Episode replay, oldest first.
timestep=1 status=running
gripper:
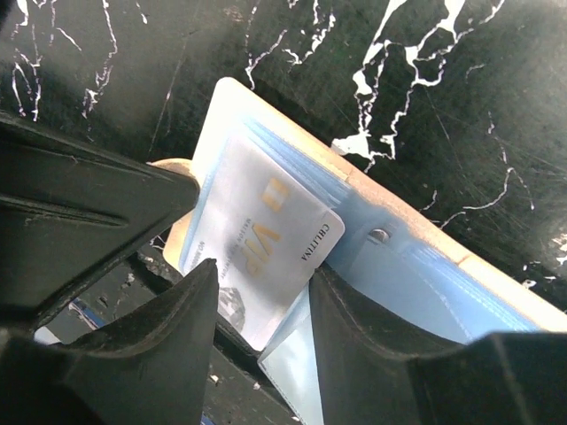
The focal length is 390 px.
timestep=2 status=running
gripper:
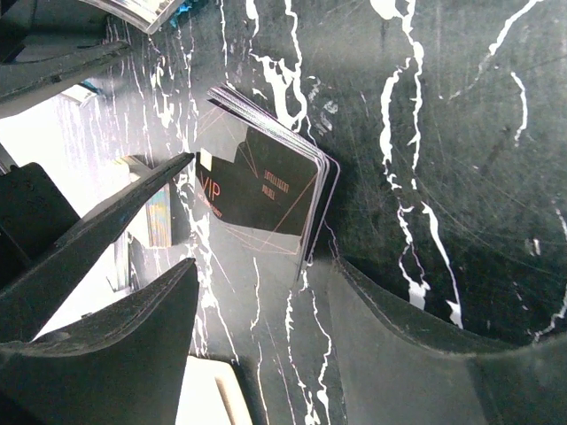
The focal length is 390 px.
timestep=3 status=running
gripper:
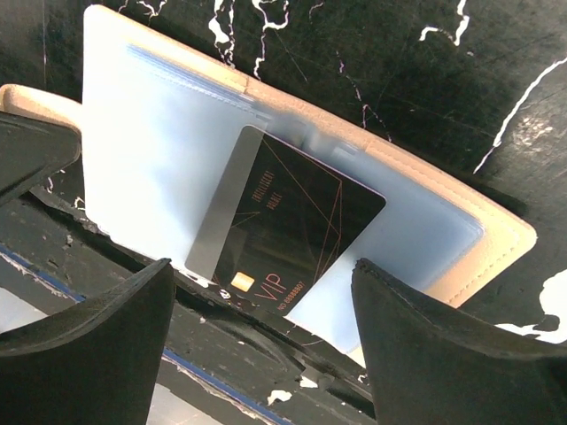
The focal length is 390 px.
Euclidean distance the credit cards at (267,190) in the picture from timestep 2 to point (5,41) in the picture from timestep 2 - 263 millimetres
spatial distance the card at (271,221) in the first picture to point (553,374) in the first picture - 115 millimetres
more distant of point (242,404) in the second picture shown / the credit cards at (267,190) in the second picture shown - point (242,404) in the second picture shown
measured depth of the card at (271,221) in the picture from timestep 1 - 144 millimetres
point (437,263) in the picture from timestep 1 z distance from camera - 126 millimetres
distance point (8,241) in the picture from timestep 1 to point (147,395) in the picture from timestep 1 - 82 millimetres
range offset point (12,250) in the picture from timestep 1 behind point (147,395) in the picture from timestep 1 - 51 millimetres
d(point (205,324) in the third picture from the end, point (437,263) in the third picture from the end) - 76 millimetres
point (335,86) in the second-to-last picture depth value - 137 millimetres
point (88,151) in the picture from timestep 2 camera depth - 473 millimetres
